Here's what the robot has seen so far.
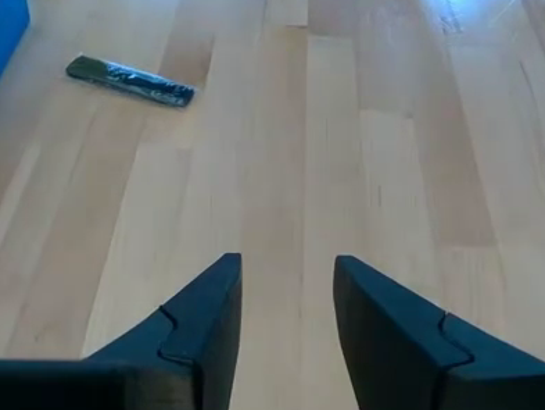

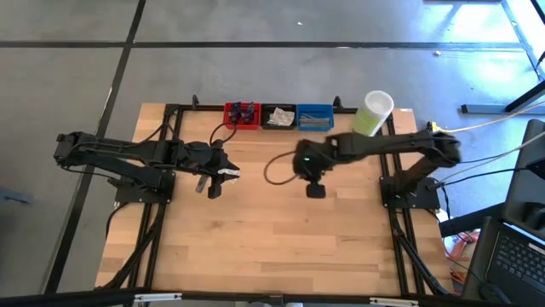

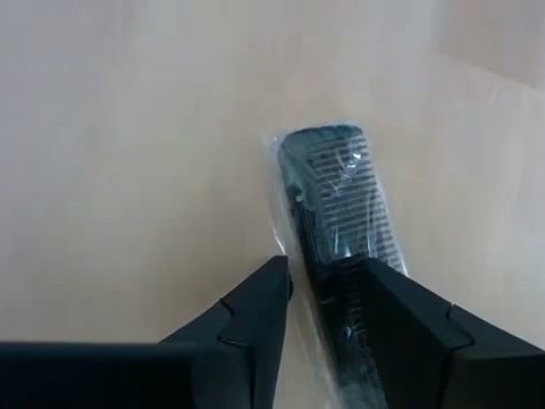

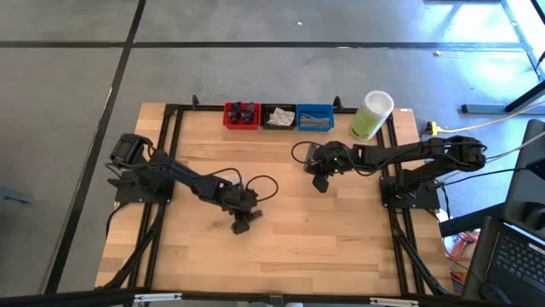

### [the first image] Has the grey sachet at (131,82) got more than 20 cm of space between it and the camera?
yes

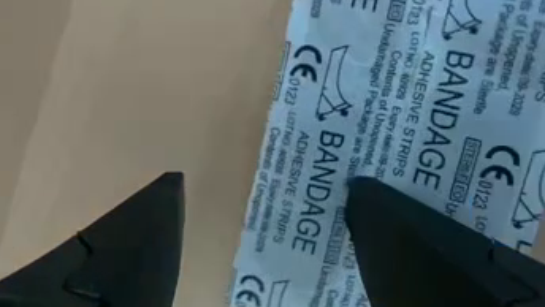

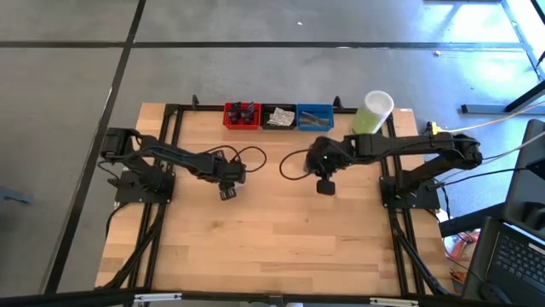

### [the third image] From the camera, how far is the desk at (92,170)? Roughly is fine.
I'd estimate 10 cm.

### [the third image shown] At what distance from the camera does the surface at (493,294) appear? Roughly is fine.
Approximately 11 cm.

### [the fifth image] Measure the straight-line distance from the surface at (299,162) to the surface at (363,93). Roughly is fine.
2 cm or so.

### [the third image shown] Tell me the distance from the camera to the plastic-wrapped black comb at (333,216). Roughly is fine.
Roughly 10 cm from the viewpoint.

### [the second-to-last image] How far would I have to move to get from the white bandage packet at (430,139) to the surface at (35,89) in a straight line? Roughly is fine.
Approximately 9 cm.

